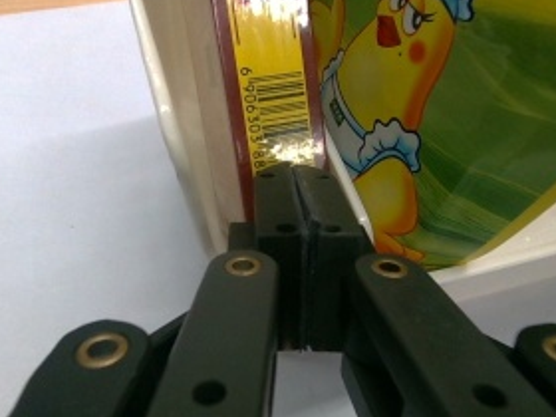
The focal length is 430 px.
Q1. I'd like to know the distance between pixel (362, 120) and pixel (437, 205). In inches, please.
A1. 1

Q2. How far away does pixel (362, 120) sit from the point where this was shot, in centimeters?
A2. 10

